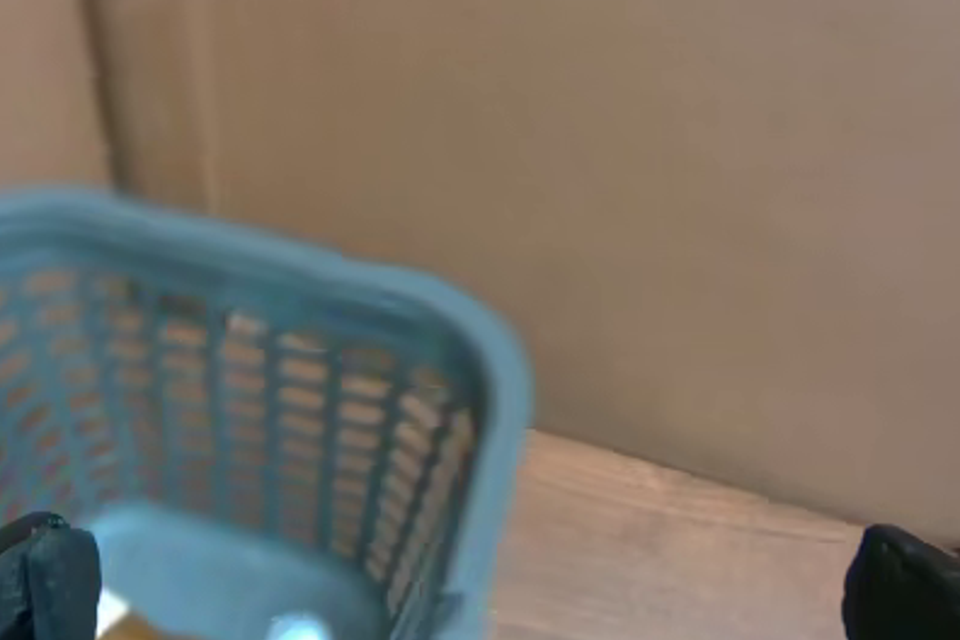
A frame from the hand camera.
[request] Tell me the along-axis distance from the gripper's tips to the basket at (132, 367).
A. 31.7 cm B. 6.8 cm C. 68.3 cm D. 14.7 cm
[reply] A. 31.7 cm
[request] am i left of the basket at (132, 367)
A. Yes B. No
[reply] B. No
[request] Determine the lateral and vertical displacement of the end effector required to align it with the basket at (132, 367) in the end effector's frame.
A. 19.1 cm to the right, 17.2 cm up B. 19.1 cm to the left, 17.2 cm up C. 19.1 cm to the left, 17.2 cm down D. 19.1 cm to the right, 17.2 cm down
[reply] C. 19.1 cm to the left, 17.2 cm down
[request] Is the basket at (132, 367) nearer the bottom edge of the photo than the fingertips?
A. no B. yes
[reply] A. no
